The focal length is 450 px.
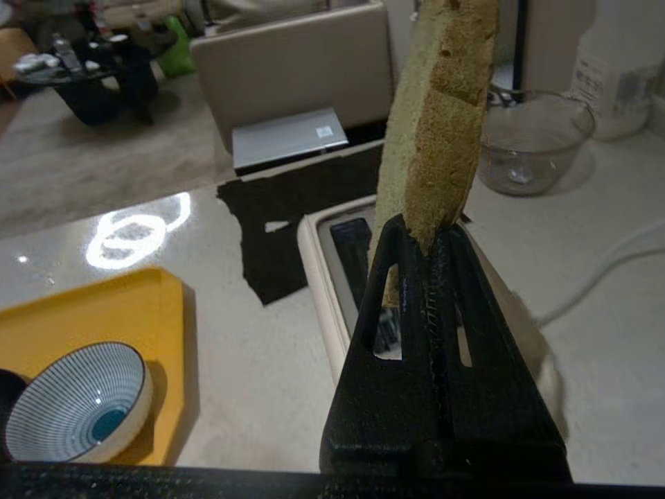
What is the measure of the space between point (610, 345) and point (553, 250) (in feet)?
0.45

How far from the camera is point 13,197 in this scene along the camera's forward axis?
8.211ft

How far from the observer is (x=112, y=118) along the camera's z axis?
9.919 feet

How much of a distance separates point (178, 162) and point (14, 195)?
2.862 ft

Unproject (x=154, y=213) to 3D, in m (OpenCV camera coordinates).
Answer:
(-0.262, -0.053, 0.698)

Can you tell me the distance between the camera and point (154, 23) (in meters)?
3.04

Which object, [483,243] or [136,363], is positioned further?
[483,243]

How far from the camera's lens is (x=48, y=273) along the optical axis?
0.64 meters

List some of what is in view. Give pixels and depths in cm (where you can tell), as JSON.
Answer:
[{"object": "toaster", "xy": [341, 277], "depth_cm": 30.7}, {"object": "bread", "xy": [435, 118]}]

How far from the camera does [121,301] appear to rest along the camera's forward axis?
576mm

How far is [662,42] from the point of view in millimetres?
561

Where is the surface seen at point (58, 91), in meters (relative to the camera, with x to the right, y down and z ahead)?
(-1.632, -0.950, 2.866)

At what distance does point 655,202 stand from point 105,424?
677 millimetres

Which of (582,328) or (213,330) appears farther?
(213,330)

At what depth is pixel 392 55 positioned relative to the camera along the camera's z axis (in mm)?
2065

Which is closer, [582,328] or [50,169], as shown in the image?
[582,328]

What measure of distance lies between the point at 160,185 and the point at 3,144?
1488 millimetres

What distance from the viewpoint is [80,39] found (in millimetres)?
2798
